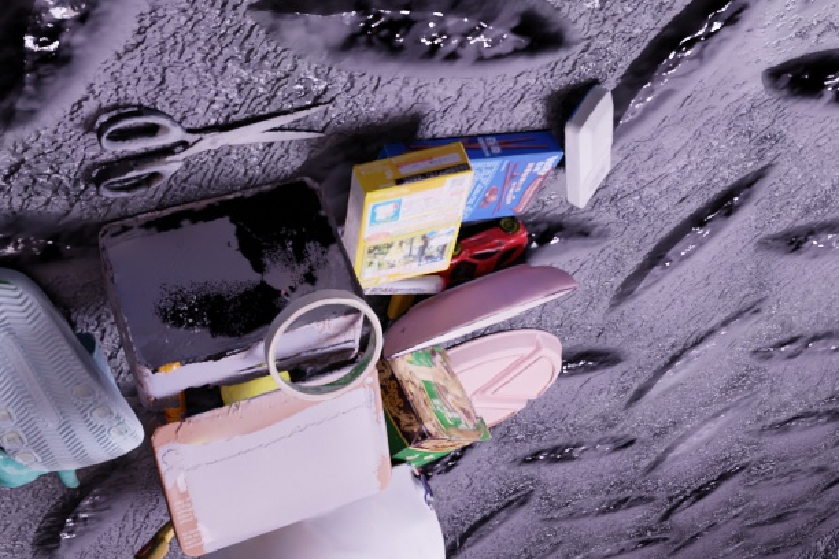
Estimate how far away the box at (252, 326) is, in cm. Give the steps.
Opposite edges: (213, 197), (297, 522)
Real size ≈ 25.3 cm
Size in the image = √((297 - 213)² + (522 - 197)²) = 336 px
Focal length ≈ 1260 px
Distance from the camera = focal length × real size / size in the image = 1260 × 25.3 / 336 = 94.9 cm
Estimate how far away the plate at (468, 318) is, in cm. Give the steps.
Opposite edges: (383, 350), (573, 277)
Real size ≈ 18.9 cm
Size in the image = √((573 - 383)² + (350 - 277)²) = 204 px
Distance from the camera = focal length × real size / size in the image = 1260 × 18.9 / 204 = 116.7 cm
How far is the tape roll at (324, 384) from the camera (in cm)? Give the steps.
Opposite edges: (263, 344), (383, 344)
Real size ≈ 8.5 cm
Size in the image = 383 - 263 = 120 px
Distance from the camera = focal length × real size / size in the image = 1260 × 8.5 / 120 = 89.2 cm
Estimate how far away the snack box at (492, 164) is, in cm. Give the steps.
Opposite edges: (377, 157), (557, 139)
Real size ≈ 14.6 cm
Size in the image = √((557 - 377)² + (157 - 139)²) = 181 px
Distance from the camera = focal length × real size / size in the image = 1260 × 14.6 / 181 = 101.6 cm
